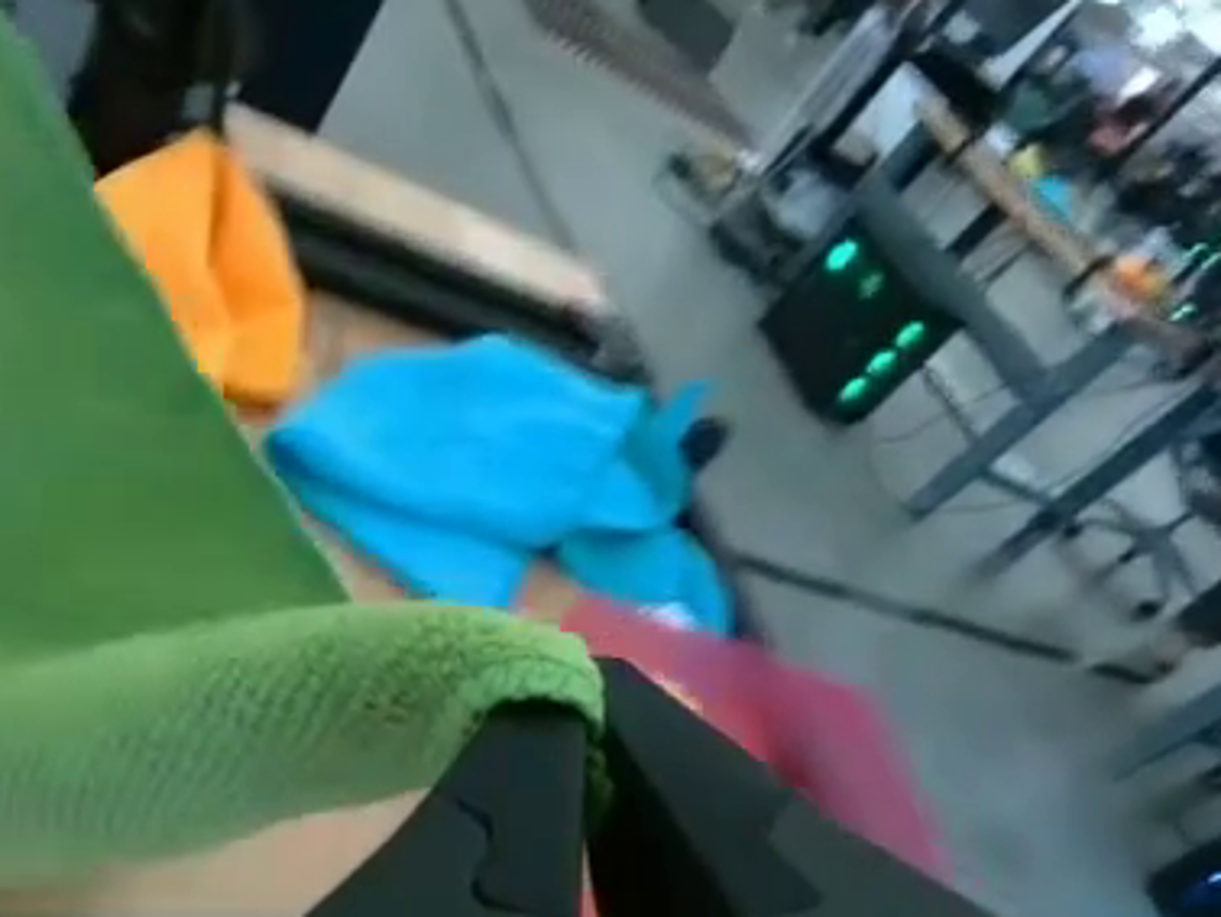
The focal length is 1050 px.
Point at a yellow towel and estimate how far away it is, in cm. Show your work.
Pixel: (186, 202)
Edge pixels: (156, 154), (294, 389)
Apparent size = √((294 − 156)² + (389 − 154)²) = 273 px
Actual size ≈ 12.6 cm
Depth = focal length × actual size / apparent size = 1050 × 12.6 / 273 = 48.5 cm
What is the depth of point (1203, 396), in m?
3.318
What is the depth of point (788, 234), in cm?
398.0
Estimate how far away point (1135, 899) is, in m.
2.491
